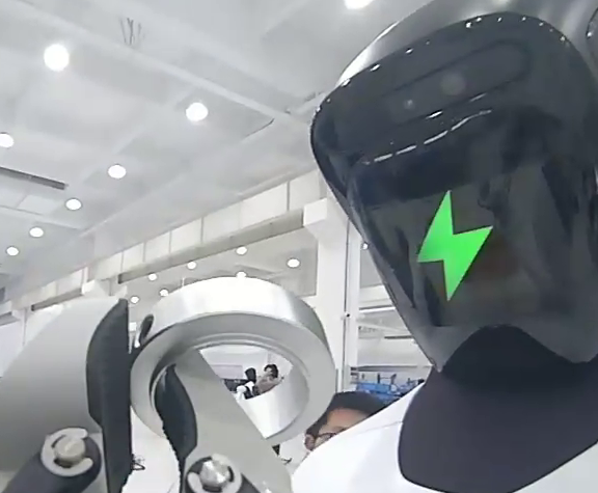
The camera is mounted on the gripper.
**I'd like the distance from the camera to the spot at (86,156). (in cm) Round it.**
approximately 711 cm

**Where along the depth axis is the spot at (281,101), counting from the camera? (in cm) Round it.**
approximately 675 cm

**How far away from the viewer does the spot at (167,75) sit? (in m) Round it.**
approximately 6.05 m

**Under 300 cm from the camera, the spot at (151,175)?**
no

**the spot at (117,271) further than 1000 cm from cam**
no

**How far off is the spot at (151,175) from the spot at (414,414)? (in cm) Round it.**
approximately 785 cm

